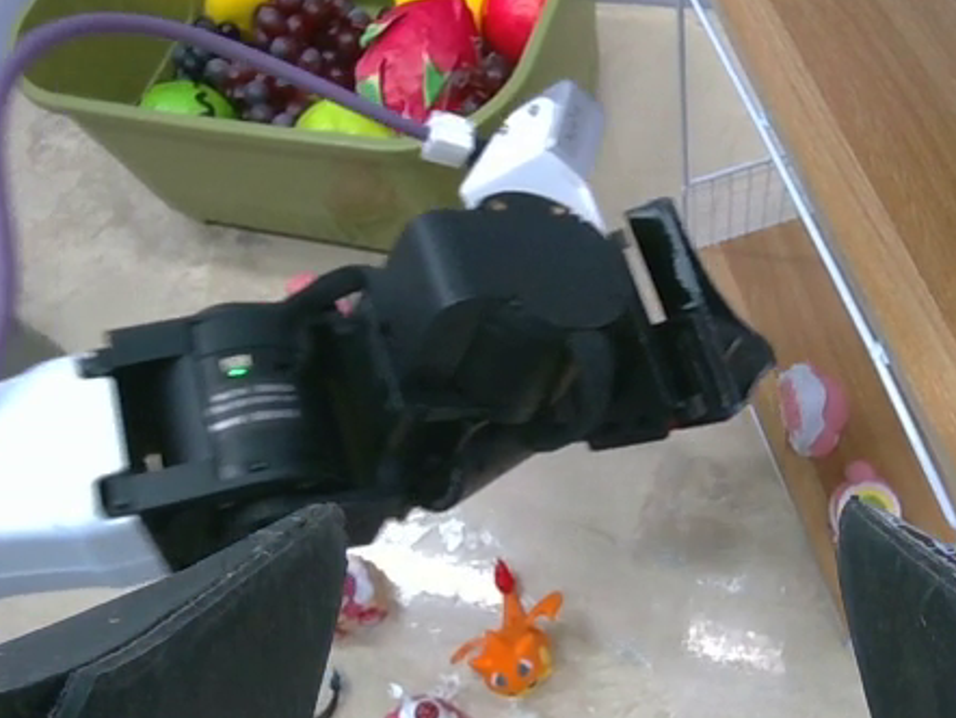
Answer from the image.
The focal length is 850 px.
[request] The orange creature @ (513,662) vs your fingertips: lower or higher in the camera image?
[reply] Lower
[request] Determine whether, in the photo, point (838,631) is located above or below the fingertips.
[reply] Below
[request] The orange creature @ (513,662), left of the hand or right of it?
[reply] Left
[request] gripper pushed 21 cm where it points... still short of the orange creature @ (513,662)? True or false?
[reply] False
